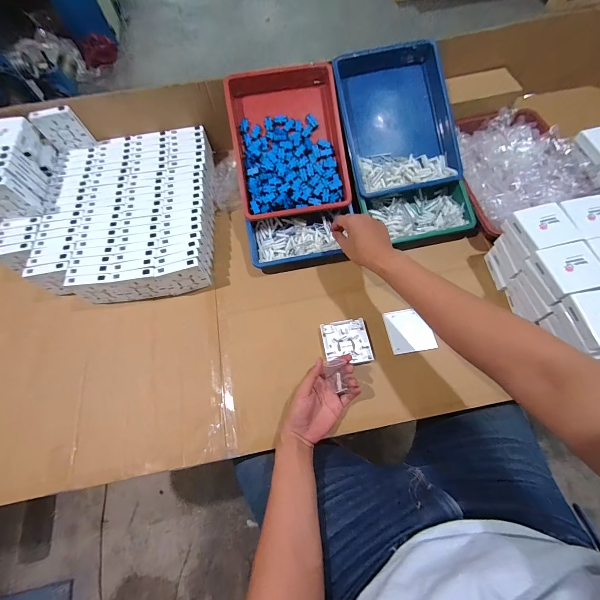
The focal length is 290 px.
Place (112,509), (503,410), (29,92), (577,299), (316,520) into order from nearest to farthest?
(316,520) → (577,299) → (503,410) → (112,509) → (29,92)

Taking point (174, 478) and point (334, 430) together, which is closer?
point (334, 430)

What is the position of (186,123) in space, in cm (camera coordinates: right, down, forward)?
(-28.5, -44.6, 72.6)

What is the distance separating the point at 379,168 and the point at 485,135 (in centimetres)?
29.7

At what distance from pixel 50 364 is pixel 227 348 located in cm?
36.4

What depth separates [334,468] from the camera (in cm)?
48.0

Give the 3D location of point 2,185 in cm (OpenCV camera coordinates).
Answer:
(-57.8, -22.3, 56.0)

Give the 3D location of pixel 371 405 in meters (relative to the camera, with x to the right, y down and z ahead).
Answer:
(0.130, 0.191, 0.523)

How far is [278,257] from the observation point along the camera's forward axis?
2.113 feet

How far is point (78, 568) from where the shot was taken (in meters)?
1.027

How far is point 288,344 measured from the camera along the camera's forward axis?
613 millimetres

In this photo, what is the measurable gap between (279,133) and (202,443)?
65.7 cm

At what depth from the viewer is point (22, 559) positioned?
102.7 cm

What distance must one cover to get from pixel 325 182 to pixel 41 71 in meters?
2.271

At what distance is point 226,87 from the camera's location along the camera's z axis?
2.027 ft

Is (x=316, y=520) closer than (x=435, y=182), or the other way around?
(x=316, y=520)

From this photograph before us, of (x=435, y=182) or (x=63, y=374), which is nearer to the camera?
(x=63, y=374)

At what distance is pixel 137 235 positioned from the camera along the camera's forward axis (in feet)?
1.975

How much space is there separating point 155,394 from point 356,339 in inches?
15.86

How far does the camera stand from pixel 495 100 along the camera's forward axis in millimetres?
724

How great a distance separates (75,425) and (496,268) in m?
0.887

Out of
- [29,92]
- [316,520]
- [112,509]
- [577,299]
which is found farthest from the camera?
[29,92]

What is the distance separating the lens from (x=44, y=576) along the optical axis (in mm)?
1016
